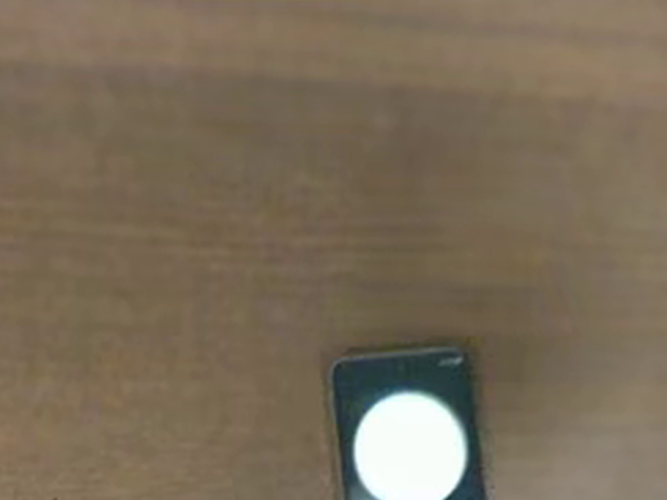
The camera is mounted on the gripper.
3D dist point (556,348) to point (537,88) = 5.7 inches
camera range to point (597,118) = 19.5 inches
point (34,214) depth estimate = 16.9 inches
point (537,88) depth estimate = 19.4 inches
